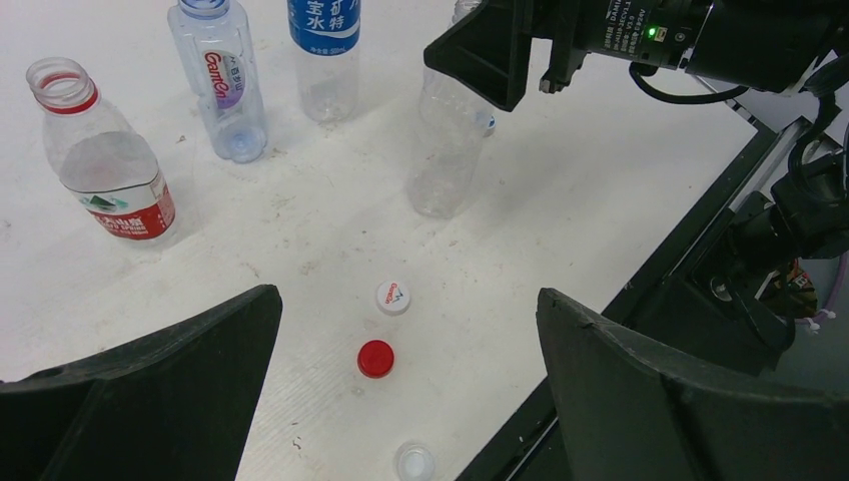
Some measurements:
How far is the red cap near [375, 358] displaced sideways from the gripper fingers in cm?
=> left by 4
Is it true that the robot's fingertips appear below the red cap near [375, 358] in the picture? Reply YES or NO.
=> NO
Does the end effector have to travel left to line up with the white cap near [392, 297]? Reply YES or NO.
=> YES
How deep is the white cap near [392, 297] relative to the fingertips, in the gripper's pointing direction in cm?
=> 14
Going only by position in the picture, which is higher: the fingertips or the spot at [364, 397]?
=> the fingertips
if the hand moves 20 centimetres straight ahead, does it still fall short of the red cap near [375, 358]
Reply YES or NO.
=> NO
